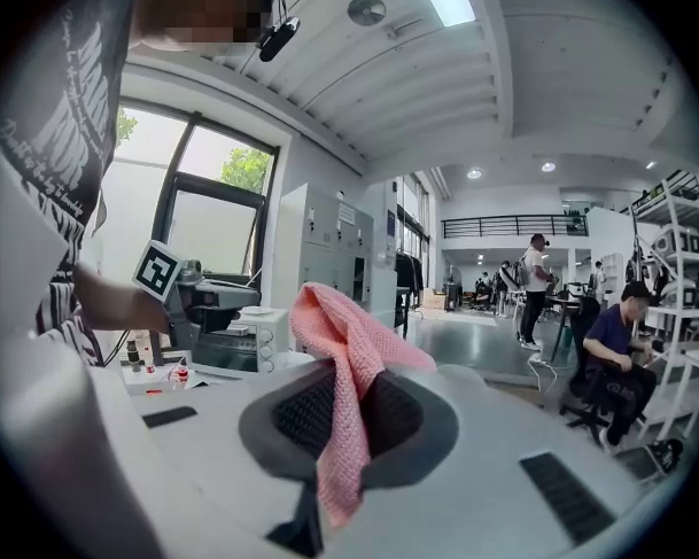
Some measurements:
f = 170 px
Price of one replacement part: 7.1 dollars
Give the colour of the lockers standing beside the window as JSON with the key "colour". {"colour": "light grey"}
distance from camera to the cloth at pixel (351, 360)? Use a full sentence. Along the camera's viewing axis, the cloth at pixel (351, 360) is 0.10 m out.
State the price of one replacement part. 7.1 dollars
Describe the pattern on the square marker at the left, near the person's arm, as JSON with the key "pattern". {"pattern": "black and white blocky fiducial code"}
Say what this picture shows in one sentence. A fisheye view of a bright, high-ceilinged workspace with a pink textured cloth held in a dark gripper in the foreground, and several people, lockers and shelving around the room.
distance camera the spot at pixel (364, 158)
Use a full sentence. Along the camera's viewing axis, the spot at pixel (364, 158) is 2.10 m out.
